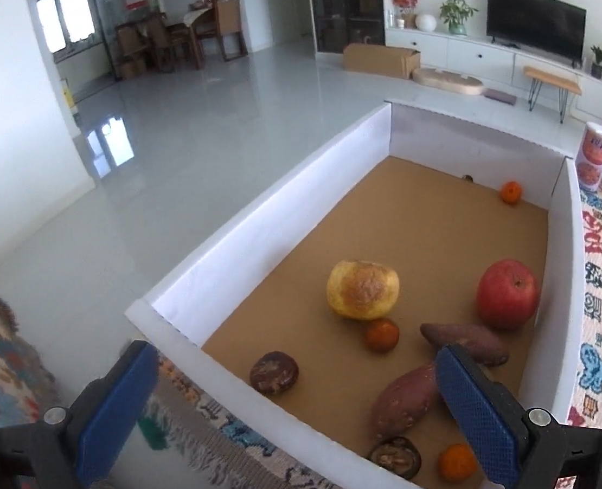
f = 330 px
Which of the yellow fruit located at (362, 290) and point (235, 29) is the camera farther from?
point (235, 29)

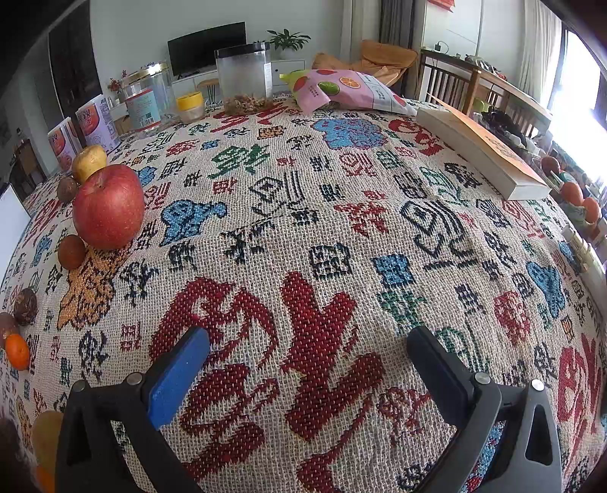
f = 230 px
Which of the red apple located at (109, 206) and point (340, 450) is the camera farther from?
red apple located at (109, 206)

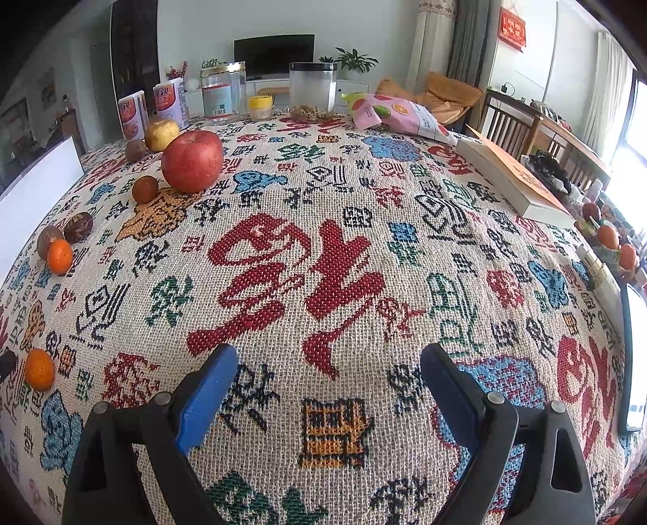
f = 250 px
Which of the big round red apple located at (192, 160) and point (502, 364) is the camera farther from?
big round red apple located at (192, 160)

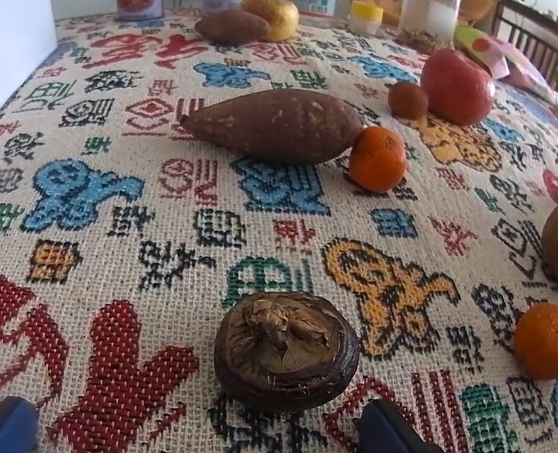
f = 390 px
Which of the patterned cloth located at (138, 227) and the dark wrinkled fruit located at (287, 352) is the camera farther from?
patterned cloth

